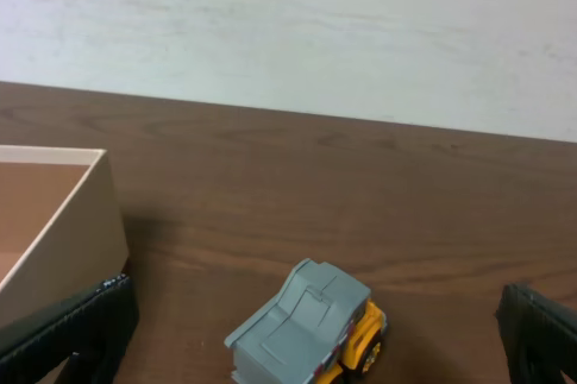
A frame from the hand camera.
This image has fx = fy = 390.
1. In the direction the fingers point, how far is the container at (56,241) ahead of the jaws?
4.1 inches.
2. How far do the fingertips need to slide left or right to match up with the container at (56,241)?
Left 5.7 inches.
